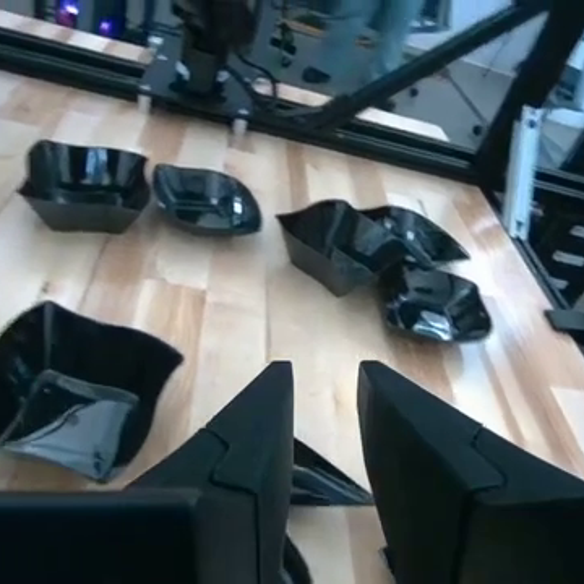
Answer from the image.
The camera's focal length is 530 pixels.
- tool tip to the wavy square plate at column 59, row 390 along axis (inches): 6.0
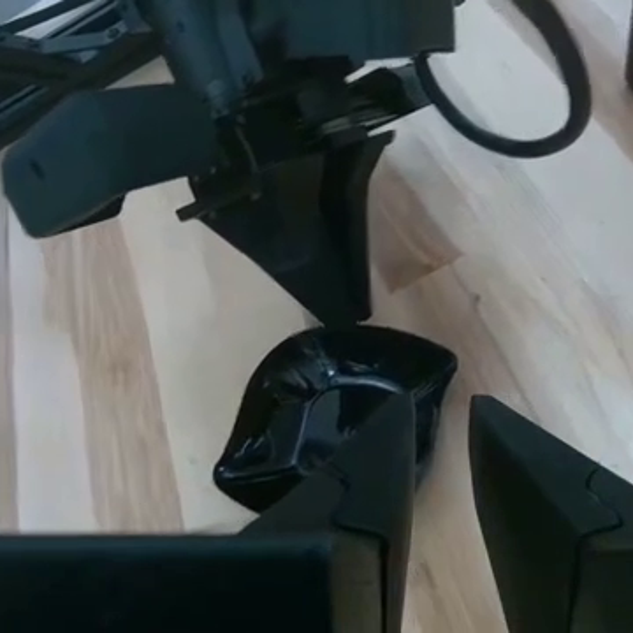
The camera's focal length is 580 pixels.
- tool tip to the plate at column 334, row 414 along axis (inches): 4.5
